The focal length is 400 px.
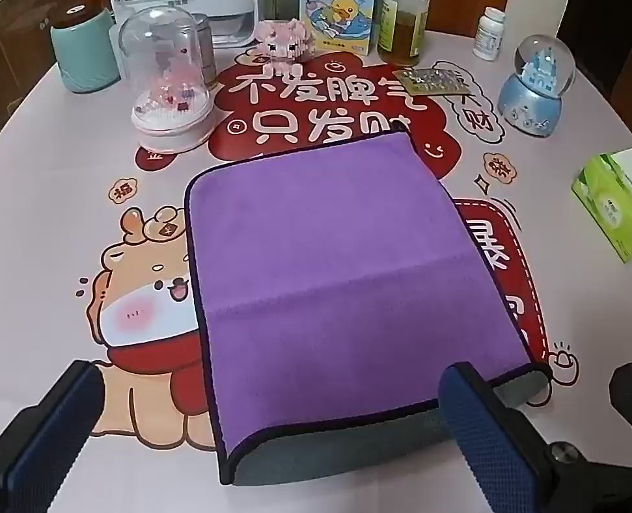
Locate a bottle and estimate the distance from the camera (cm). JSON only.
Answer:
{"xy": [403, 13], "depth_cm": 52.5}

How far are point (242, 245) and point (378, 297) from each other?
139 millimetres

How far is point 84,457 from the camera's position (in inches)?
10.33

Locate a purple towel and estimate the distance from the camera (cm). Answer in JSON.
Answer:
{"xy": [334, 279], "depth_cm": 37.2}

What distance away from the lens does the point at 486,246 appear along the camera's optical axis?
0.413m

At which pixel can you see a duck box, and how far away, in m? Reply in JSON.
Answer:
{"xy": [342, 6], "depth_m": 0.554}

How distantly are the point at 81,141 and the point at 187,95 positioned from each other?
0.174 meters

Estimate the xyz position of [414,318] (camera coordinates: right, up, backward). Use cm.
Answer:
(9.0, -5.6, -35.6)

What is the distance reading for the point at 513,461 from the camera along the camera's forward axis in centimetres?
7.2

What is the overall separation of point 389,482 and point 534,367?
15.9 cm

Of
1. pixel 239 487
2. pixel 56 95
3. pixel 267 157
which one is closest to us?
pixel 239 487

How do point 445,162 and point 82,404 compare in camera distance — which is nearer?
point 82,404

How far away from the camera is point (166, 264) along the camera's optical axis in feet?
1.220

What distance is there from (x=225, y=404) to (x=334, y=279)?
0.488 feet

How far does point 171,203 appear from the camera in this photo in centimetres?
41.5

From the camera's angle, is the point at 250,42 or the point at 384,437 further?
the point at 250,42

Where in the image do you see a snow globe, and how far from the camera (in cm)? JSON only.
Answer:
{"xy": [533, 84], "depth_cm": 48.6}

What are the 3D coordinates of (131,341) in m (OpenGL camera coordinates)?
(-0.163, -0.077, -0.325)

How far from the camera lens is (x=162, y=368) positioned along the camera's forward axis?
12.42 inches

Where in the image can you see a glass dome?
[164, 84]

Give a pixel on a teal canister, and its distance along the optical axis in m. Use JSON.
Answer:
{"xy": [84, 49], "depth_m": 0.470}

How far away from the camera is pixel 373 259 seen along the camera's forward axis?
38.7 centimetres

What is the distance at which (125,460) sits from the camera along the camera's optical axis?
267 millimetres
